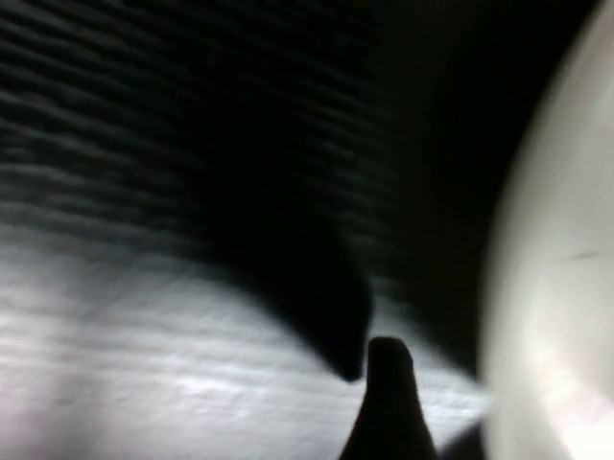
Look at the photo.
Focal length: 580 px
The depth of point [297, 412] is 4.9in.
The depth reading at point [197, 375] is 4.5in.
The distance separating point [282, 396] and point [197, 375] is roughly 0.8in.
